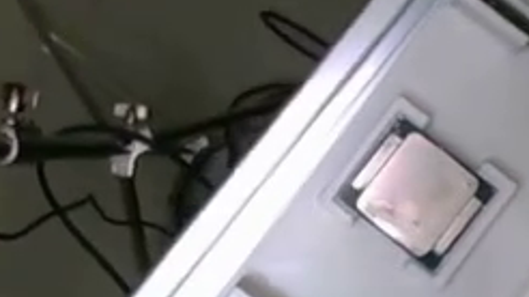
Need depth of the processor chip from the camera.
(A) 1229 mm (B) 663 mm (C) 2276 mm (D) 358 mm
D

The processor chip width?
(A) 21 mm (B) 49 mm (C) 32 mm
B

